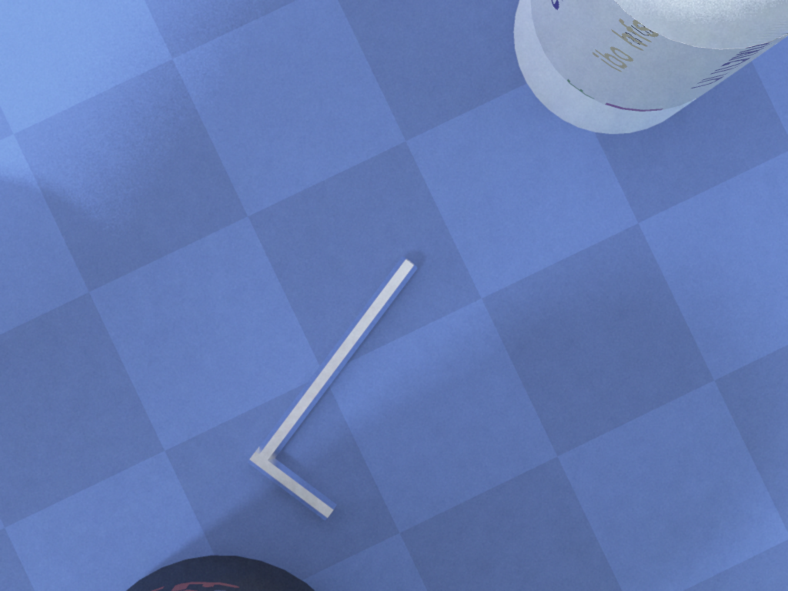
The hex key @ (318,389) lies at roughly 36.1 centimeters from the camera.
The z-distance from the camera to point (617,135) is 36.9 centimeters.
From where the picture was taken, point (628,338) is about 36.8 centimeters away.
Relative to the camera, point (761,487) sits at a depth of 36.7 centimeters.
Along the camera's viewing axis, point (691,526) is 36.7 centimeters out.
